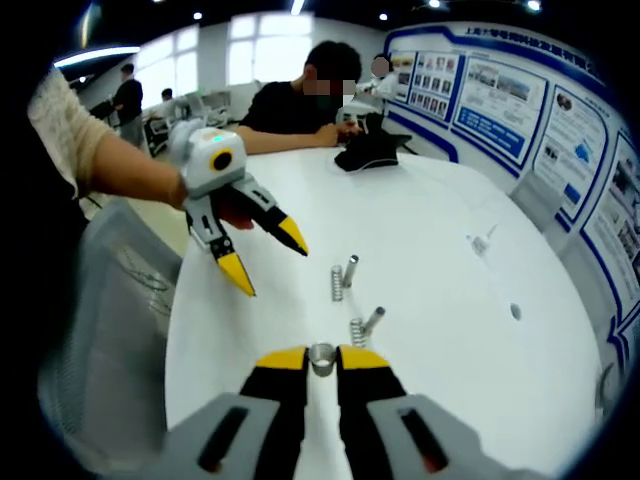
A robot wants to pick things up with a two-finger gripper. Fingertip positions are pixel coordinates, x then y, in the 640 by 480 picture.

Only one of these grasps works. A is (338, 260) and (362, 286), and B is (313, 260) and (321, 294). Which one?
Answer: A

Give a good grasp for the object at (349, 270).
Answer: [[337, 258], [356, 291]]

